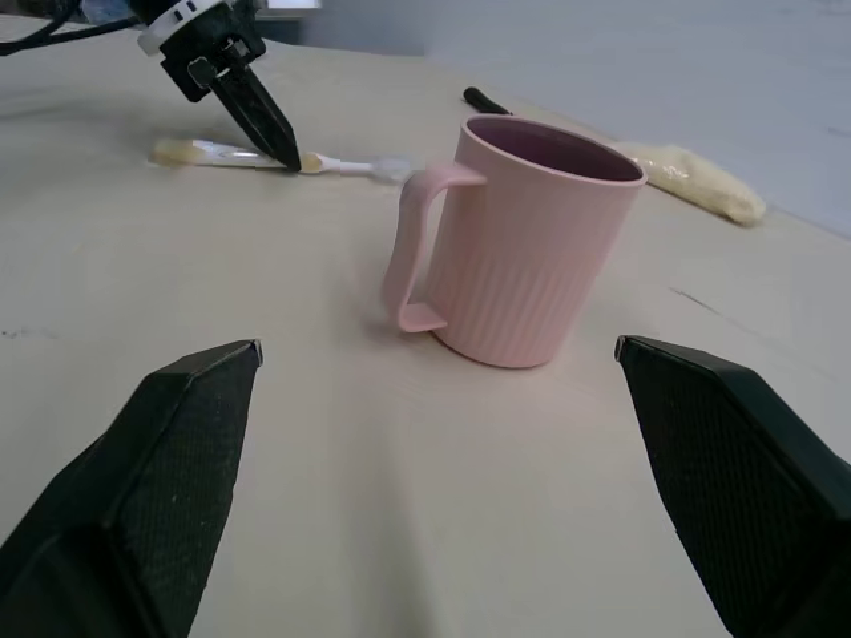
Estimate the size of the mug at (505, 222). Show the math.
True size ≈ 11.4 cm
Edge pixels: (444, 344), (553, 128)
Size in the image = √((553 − 444)² + (344 − 128)²) = 242 px
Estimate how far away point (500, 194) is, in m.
0.199
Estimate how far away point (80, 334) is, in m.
0.207
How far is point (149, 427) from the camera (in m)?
0.065
